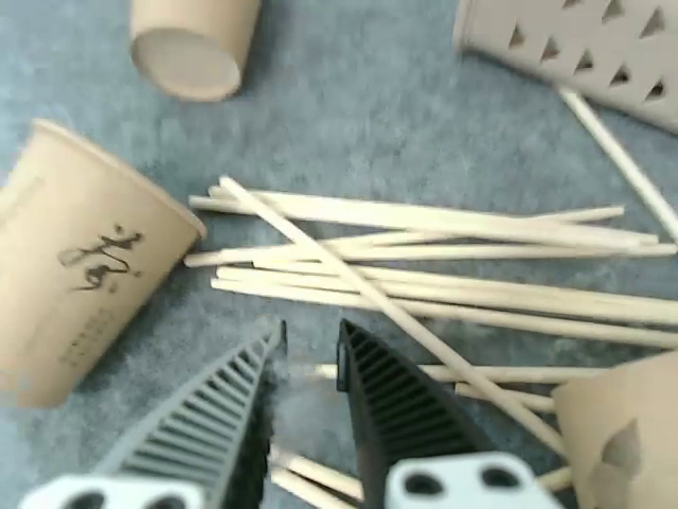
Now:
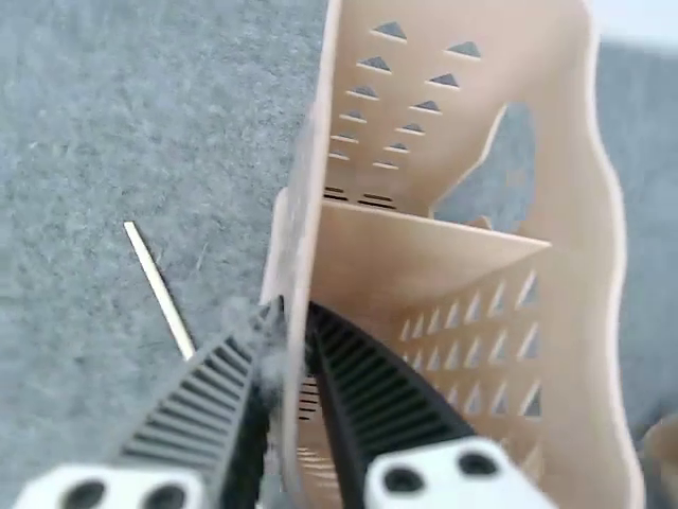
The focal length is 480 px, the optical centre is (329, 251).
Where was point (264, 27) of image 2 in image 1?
out of view
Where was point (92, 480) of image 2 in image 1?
on the gripper
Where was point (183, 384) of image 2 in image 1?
on the gripper
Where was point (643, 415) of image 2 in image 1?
out of view
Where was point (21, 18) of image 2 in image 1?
out of view
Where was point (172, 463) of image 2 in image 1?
on the gripper
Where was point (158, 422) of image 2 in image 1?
on the gripper
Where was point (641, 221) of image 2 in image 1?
out of view
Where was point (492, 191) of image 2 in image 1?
out of view
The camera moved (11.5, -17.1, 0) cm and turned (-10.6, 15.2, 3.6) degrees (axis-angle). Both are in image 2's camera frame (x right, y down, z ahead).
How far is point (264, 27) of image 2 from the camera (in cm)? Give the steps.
In image 1: out of view, so can't triangulate
Depth by eye ≈ 27.2 cm
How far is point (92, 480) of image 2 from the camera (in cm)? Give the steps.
In image 1: it moves with the camera, so can't triangulate
Depth by eye ≈ 7.4 cm
